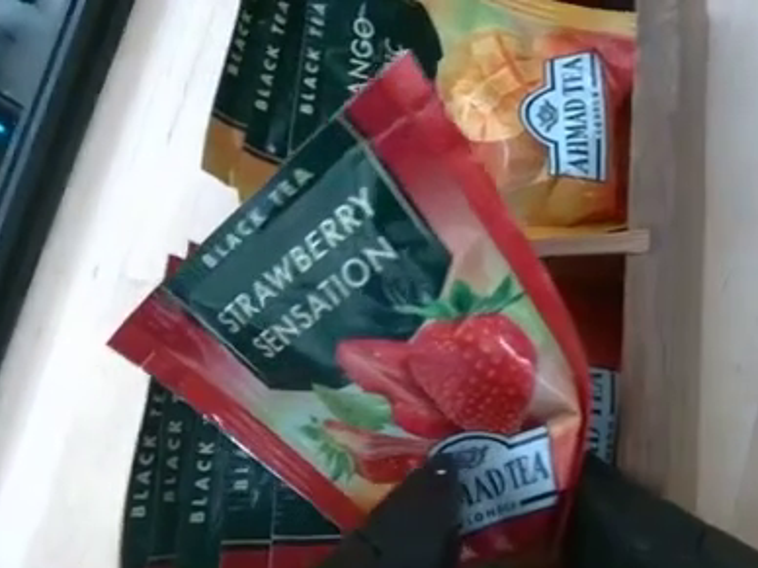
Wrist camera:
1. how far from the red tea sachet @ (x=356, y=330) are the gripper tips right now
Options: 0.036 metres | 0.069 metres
0.036 metres
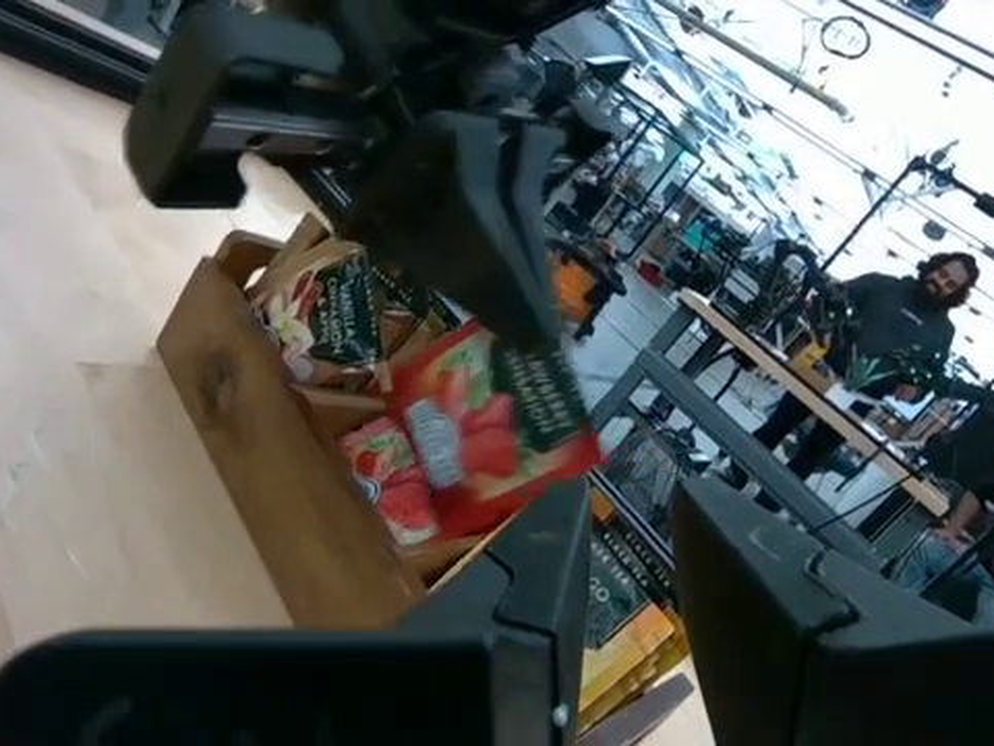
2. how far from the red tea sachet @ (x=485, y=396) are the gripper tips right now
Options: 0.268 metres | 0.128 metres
0.128 metres
